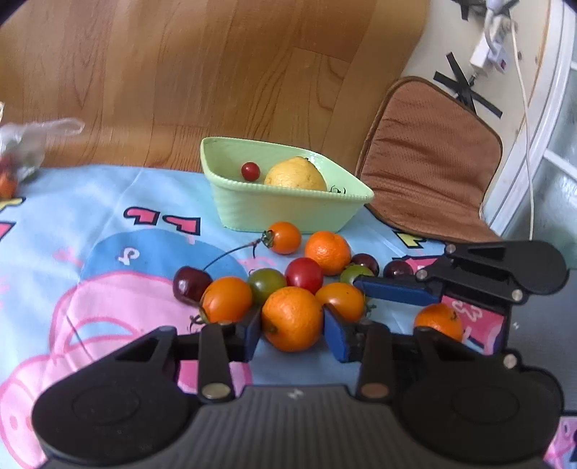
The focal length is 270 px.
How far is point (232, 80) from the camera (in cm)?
31.2
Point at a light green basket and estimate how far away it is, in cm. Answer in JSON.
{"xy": [289, 213], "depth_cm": 23.7}
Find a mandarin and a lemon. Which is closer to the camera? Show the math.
Mandarin: at (291, 318), depth ≈ 13.6 cm
Lemon: at (296, 174), depth ≈ 25.5 cm
Compare the depths: 13.6 < 25.5
Answer: mandarin
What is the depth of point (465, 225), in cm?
44.0
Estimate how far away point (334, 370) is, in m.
0.151
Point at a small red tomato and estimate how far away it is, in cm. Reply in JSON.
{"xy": [250, 171], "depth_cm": 33.7}
